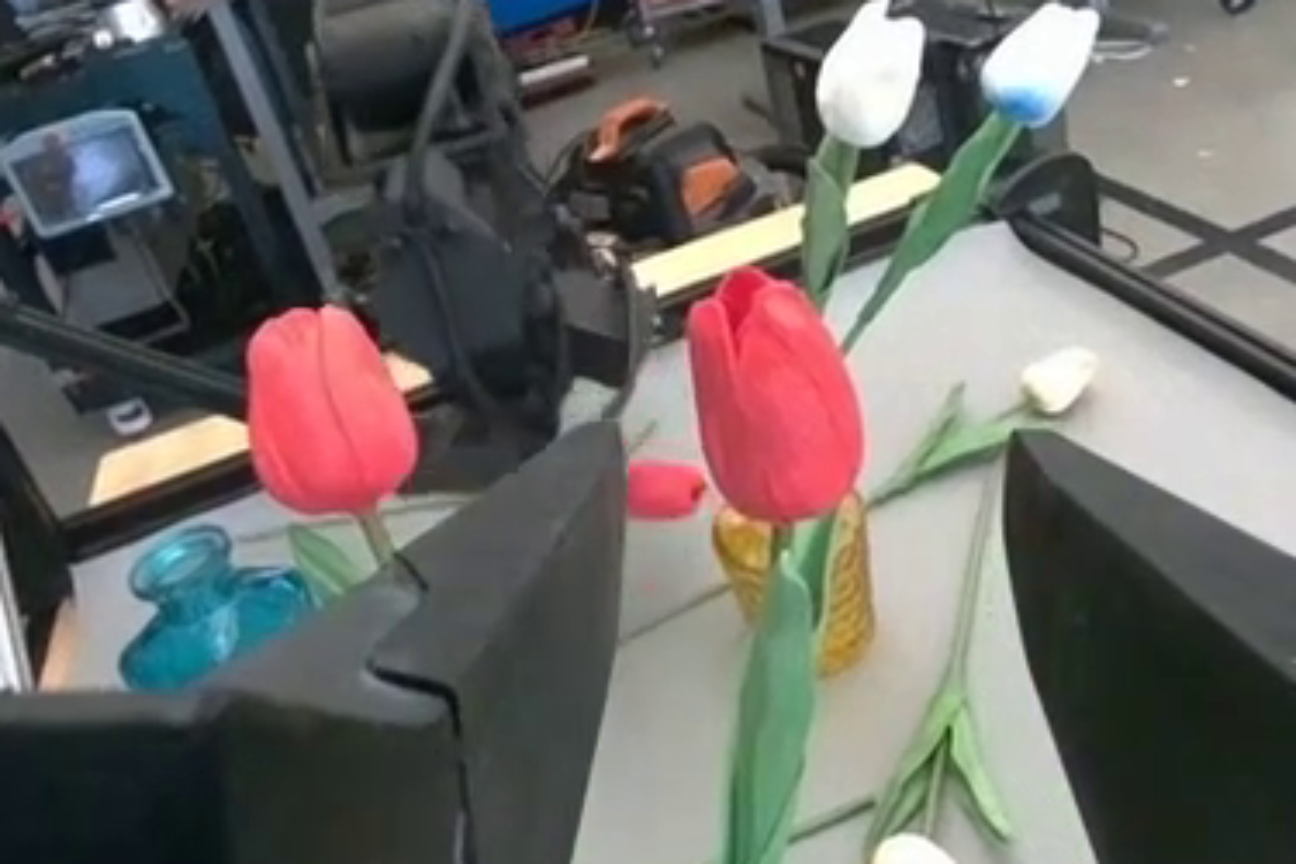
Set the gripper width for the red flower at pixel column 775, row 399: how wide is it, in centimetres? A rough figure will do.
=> About 3 cm.
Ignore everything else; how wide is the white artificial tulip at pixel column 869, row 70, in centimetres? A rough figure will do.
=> About 3 cm.
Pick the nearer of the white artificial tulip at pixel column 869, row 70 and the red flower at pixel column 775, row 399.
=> The red flower.
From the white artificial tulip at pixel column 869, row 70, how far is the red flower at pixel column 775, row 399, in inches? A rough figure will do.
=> About 8 in.
